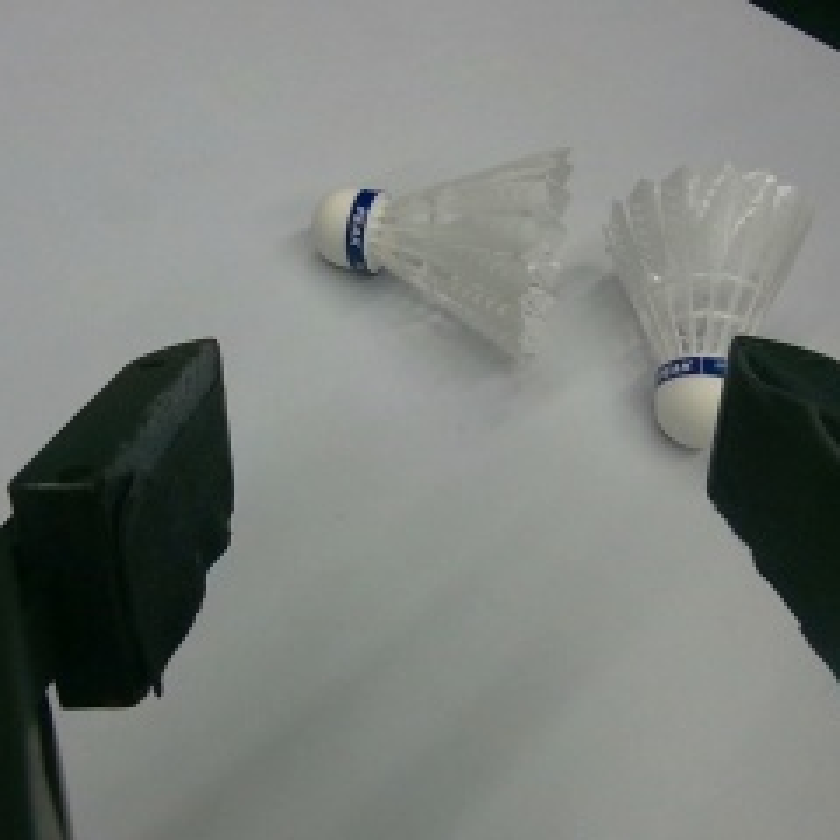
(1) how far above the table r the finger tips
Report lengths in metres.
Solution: 0.097 metres
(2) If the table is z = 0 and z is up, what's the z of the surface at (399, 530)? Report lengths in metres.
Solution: 0.000 metres
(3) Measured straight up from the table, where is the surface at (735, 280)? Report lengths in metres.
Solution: 0.042 metres
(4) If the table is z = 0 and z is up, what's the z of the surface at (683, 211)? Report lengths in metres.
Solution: 0.049 metres
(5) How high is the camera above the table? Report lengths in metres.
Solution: 0.178 metres
